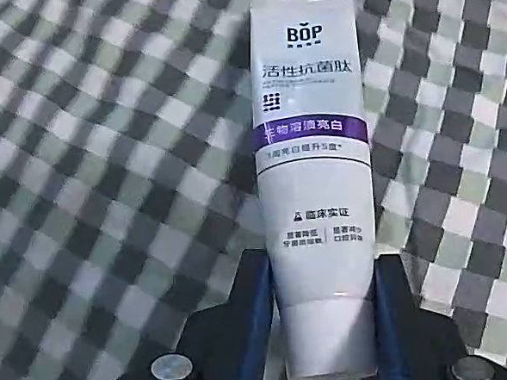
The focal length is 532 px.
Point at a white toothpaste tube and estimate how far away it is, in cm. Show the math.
Pixel: (313, 155)
Endpoints: (257, 192), (372, 184)
Apparent size = √((372 − 257)² + (192 − 184)²) = 115 px
Real size ≈ 2.7 cm
Distance from the camera = focal length × real size / apparent size = 532 × 2.7 / 115 = 12.5 cm
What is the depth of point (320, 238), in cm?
11.5
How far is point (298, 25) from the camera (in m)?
0.139
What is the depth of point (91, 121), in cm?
17.3
